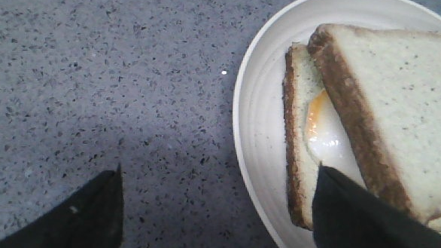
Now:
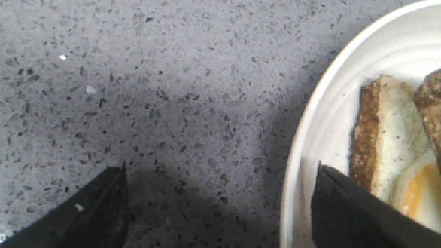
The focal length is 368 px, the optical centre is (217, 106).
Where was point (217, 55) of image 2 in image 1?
[188, 45]
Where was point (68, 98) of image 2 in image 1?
[100, 77]
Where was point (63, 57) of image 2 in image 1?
[94, 55]
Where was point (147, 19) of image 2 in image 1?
[142, 28]
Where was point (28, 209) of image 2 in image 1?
[84, 141]
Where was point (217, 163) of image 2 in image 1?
[196, 109]
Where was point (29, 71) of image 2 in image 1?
[76, 64]
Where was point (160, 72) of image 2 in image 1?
[154, 58]
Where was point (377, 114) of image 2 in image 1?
[291, 65]
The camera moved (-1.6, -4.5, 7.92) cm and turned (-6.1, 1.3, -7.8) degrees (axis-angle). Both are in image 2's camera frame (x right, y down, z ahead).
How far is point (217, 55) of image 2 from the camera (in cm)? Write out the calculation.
Same point in image 1: (188, 45)
Lens distortion: small
Corrected for the turn = (188, 45) rotated by (6.1, -1.3, 7.8) degrees = (190, 0)
Disparity in y = 0 - 55 = -55 px
Pixels from centre = 0 - 106 = -106 px
Depth = (focal length * move down - pixels from centre * move ahead) / disparity = (368 * (-4.5) - (-106) * 7.92) / (-55) = (-1656 - (-839.52)) / (-55) = -816.48 / (-55) = 14.8 cm
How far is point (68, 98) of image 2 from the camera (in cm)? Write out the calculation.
Same point in image 1: (100, 77)
Lens distortion: small
Corrected for the turn = (100, 77) rotated by (6.1, -1.3, 7.8) degrees = (97, 20)
Disparity in y = 20 - 98 = -78 px
Pixels from centre = 20 - 106 = -86 px
Depth = (focal length * move down - pixels from centre * move ahead) / disparity = (368 * (-4.5) - (-86) * 7.92) / (-78) = (-1656 - (-681.12)) / (-78) = -974.88 / (-78) = 12.5 cm
